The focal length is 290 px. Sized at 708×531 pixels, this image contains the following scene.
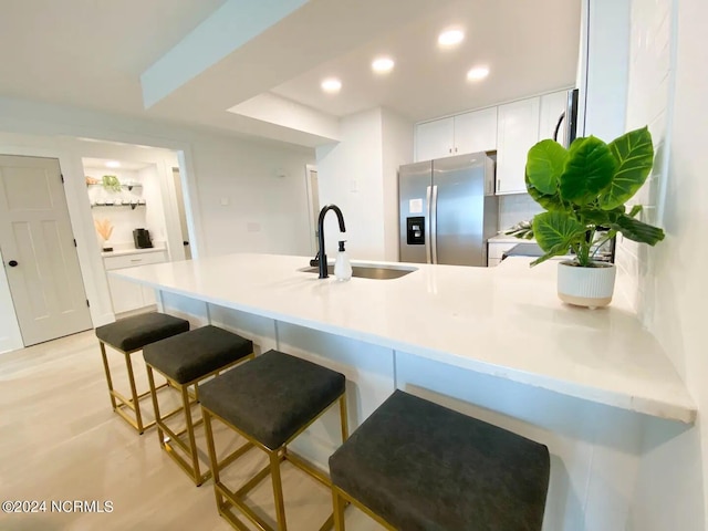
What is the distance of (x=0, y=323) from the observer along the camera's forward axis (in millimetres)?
2865

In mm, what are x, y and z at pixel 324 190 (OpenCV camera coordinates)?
(-389, -990, 3859)

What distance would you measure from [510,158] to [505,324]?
3.07m

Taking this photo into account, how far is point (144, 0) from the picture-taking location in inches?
57.9

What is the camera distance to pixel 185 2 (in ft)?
4.97

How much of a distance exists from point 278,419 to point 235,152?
155 inches

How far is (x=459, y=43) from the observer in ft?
6.70

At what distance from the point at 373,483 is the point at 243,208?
159 inches

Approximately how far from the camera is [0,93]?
2.31m

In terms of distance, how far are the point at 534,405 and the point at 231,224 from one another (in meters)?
3.95

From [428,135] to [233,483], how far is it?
382 centimetres

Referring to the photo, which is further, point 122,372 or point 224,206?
point 224,206

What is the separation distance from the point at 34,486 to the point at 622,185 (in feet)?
8.34

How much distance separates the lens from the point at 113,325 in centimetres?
177

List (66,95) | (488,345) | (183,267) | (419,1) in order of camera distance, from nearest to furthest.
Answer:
(488,345) → (419,1) → (183,267) → (66,95)

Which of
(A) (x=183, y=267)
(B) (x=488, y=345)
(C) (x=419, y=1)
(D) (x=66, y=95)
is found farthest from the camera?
(D) (x=66, y=95)

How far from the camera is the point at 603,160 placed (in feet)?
1.89

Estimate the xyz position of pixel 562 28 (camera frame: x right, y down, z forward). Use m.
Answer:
(1.37, -1.56, 1.91)

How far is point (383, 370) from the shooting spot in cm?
110

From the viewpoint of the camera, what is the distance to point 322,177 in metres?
3.82

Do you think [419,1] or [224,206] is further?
[224,206]

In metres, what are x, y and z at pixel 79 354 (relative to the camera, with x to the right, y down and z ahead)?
(-2.65, 0.86, 2.81)

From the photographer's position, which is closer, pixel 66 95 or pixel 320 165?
pixel 66 95
